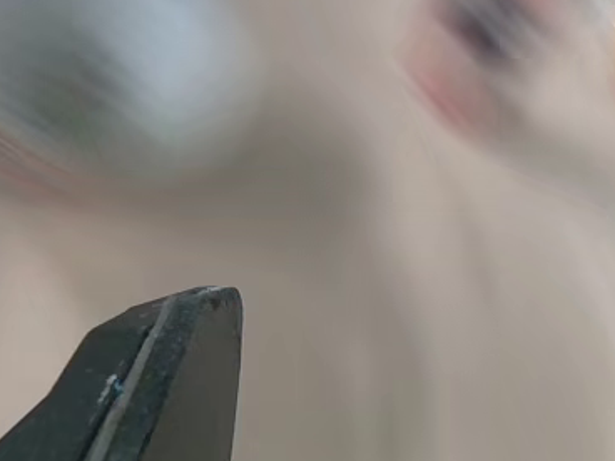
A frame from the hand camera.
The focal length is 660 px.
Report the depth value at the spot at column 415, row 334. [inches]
around 11.0 in
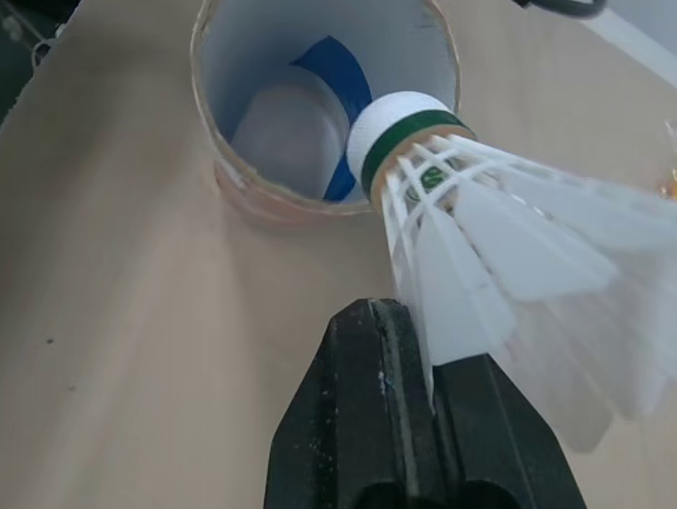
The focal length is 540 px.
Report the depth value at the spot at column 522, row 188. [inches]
around 3.2 in
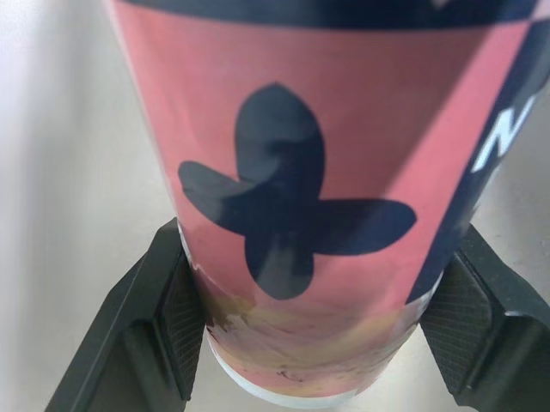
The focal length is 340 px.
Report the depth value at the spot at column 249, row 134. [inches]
around 1.9 in
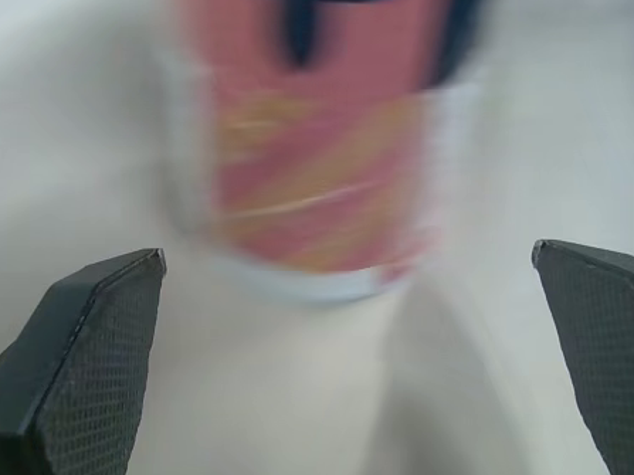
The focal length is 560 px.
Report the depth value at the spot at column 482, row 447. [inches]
around 4.2 in
